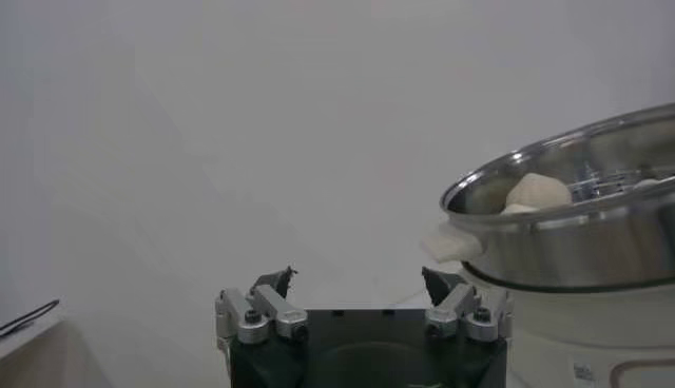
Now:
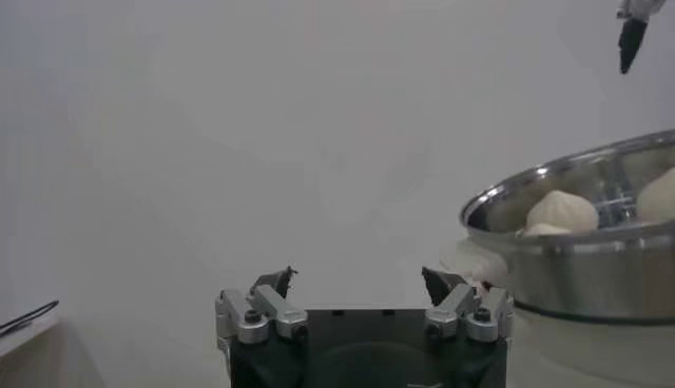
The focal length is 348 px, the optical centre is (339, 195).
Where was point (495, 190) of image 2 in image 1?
[474, 176]
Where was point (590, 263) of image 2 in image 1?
[554, 238]
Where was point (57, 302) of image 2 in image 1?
[57, 301]
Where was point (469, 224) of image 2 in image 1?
[449, 208]
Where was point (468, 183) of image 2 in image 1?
[452, 170]
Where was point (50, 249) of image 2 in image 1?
[47, 251]
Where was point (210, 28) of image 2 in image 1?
[195, 28]
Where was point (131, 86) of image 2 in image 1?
[119, 88]
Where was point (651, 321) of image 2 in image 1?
[607, 287]
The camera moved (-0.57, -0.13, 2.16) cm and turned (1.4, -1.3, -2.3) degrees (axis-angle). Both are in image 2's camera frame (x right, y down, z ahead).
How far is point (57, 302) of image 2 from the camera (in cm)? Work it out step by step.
Match in image 1: (57, 301)
Lens distortion: small
Corrected for the turn = (57, 301) rotated by (-1.4, 1.3, 2.3) degrees = (64, 297)
Parallax in x = 64 - 57 = 7 px, too small to triangulate
Estimated depth: about 62.0 cm
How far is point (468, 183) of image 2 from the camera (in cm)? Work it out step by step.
Match in image 1: (452, 170)
Lens distortion: small
Corrected for the turn = (452, 170) rotated by (-1.4, 1.3, 2.3) degrees = (461, 183)
Parallax in x = 461 - 468 = -7 px, too small to triangulate
Estimated depth: about 66.4 cm
